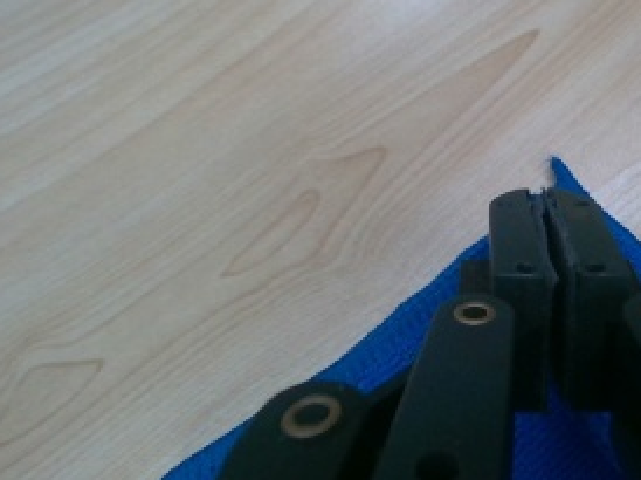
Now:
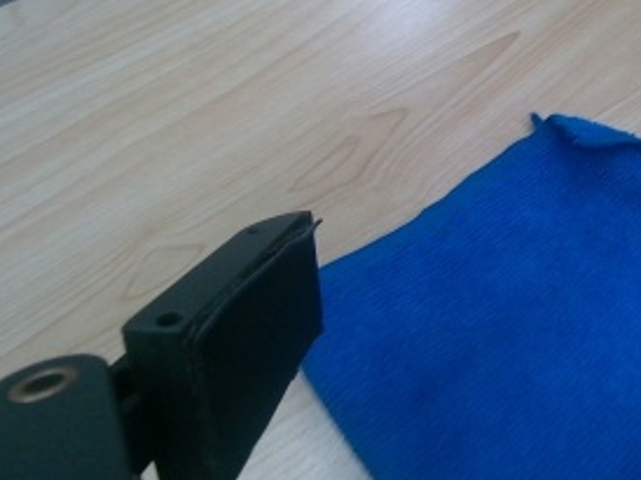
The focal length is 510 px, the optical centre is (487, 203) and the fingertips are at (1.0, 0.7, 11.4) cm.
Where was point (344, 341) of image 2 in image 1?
out of view
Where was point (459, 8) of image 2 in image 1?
out of view
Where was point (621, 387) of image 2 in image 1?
out of view
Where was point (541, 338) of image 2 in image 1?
out of view
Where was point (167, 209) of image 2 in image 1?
[57, 303]
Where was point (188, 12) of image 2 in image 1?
[101, 9]
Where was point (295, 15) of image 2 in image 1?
[242, 10]
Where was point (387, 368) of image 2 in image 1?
out of view
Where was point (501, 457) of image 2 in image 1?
out of view
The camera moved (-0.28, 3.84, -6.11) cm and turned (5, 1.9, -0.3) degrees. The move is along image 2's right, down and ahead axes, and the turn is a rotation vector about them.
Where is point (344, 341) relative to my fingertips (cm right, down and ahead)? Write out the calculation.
Match in image 1: out of view, so can't triangulate
Estimated depth ≈ 17.5 cm
Right of the camera = (x - centre x) × depth / focal length = (344 - 487) × 17.5 / 510 = -4.9 cm
Down from the camera = (y - centre y) × depth / focal length = (341 - 203) × 17.5 / 510 = 4.7 cm
Offset = (right, down, depth) - fingertips = (-4.9, 4.7, 17.5) - (1.0, 0.7, 11.4) = (-5.9, 4.0, 6.1) cm
Is that point where the fingertips would close? no
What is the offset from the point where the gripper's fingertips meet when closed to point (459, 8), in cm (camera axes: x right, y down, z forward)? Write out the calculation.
Match in image 1: out of view, so can't triangulate
Estimated depth ≈ 26.1 cm
Right of the camera = (x - centre x) × depth / focal length = (459 - 487) × 26.1 / 510 = -1.4 cm
Down from the camera = (y - centre y) × depth / focal length = (8 - 203) × 26.1 / 510 = -10.0 cm
Offset = (right, down, depth) - fingertips = (-1.4, -10.0, 26.1) - (1.0, 0.7, 11.4) = (-2.4, -10.7, 14.7) cm
Is that point where the fingertips would close? no
